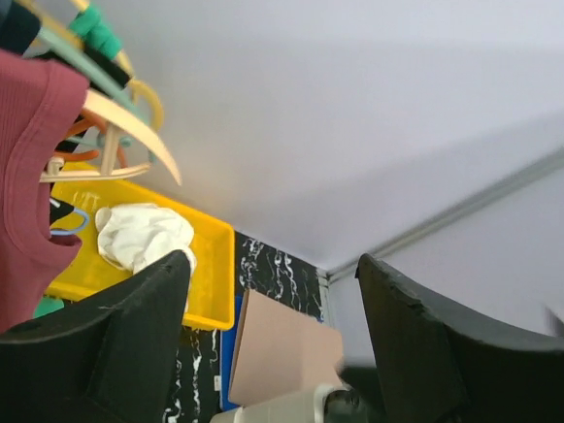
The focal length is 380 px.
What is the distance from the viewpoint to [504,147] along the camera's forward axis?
80.5 cm

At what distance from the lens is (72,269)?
63.6 cm

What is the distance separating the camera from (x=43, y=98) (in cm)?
19.4

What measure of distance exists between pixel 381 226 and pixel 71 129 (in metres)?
0.869

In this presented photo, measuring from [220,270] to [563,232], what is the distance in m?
0.718

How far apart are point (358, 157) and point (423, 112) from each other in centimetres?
15.5

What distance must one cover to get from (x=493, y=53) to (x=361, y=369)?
0.589 meters

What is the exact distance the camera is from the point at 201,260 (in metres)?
0.839

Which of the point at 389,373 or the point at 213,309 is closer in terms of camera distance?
the point at 389,373

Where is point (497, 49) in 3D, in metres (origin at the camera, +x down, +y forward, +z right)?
(-0.268, 0.624, 0.357)

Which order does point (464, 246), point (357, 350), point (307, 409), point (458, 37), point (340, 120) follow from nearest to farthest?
point (307, 409), point (458, 37), point (340, 120), point (464, 246), point (357, 350)

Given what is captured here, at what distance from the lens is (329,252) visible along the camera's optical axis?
1100 mm

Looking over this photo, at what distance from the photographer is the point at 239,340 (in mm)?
783

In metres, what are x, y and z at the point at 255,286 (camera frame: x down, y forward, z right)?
(0.183, 0.920, -0.064)

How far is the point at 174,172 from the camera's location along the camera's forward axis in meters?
0.300

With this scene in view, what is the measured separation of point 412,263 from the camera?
39.55 inches

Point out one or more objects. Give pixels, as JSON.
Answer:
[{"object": "wooden hanger", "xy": [133, 134]}]

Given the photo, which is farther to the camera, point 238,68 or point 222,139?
point 222,139
